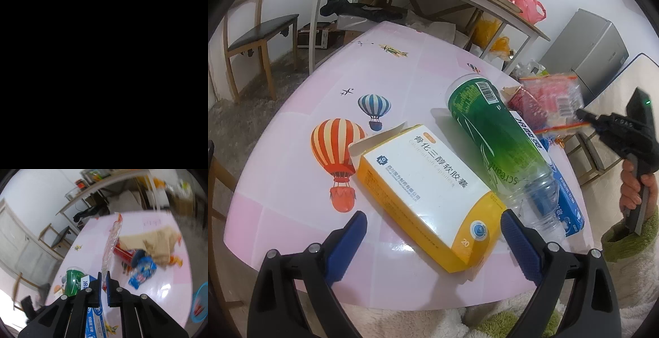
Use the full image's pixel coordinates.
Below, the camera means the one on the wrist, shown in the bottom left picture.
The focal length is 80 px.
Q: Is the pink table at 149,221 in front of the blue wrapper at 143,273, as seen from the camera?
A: No.
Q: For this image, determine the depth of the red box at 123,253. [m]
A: Roughly 0.17 meters.
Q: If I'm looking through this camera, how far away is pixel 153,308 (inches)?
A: Roughly 2 inches.
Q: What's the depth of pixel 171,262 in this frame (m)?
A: Roughly 0.15 meters.
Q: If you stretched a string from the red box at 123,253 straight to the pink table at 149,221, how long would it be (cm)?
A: Roughly 24 centimeters.
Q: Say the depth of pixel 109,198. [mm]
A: Roughly 1017 millimeters.
